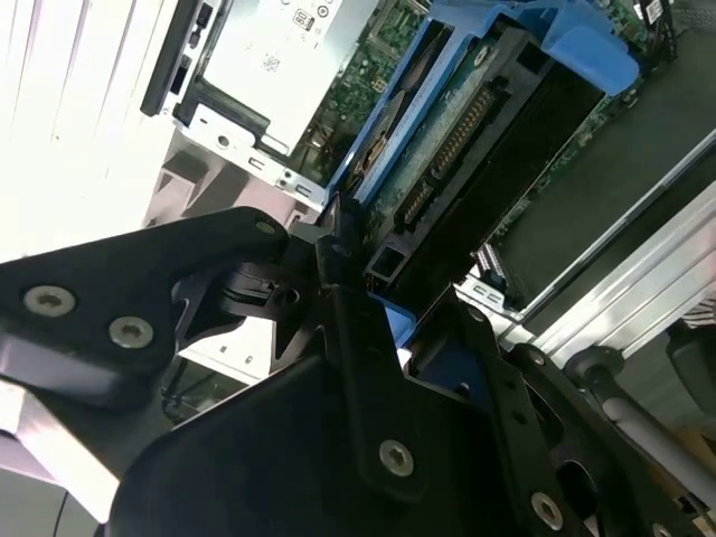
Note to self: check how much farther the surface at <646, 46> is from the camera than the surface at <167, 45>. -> 9.8 cm
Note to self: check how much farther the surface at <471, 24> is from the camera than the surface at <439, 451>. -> 4.5 cm
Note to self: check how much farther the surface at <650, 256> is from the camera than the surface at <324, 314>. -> 44.6 cm
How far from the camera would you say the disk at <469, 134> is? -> 11.5 cm
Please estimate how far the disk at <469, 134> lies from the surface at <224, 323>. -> 7.9 cm
